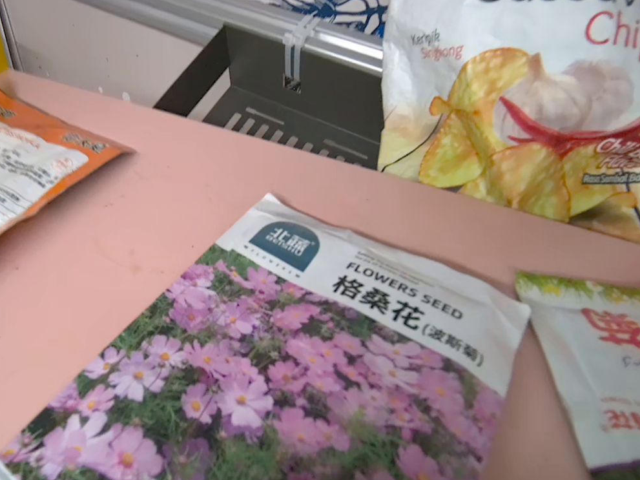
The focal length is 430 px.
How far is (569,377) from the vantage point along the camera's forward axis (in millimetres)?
170

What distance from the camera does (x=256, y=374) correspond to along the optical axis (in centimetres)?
13.3

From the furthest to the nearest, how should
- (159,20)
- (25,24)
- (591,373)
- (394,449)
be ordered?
(25,24)
(159,20)
(591,373)
(394,449)

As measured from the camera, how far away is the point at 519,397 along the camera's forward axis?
0.533 feet

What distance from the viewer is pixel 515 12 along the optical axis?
0.795 feet

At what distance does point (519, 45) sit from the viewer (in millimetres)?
244

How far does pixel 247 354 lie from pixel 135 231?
79 millimetres

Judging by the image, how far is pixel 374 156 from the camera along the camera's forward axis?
1.175 feet

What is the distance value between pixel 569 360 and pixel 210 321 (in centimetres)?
12.7

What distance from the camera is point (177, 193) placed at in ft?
0.662

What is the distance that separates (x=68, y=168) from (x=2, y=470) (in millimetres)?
132

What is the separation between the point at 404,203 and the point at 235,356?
12.5 cm

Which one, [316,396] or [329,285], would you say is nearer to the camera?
[316,396]

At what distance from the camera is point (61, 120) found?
0.728 feet

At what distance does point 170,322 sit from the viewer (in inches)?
5.67

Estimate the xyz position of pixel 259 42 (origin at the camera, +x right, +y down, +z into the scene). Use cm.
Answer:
(-5.1, -14.2, 35.1)

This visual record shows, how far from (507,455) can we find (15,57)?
0.704 metres

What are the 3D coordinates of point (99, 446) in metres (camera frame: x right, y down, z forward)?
(-0.061, 0.054, 0.107)

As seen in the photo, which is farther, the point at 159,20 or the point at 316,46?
the point at 159,20

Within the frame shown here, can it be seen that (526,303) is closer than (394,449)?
No

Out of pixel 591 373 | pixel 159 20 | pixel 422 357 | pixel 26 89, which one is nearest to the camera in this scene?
pixel 422 357

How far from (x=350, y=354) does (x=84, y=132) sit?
17.7 cm

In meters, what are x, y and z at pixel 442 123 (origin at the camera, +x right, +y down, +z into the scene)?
(0.065, -0.060, 0.277)
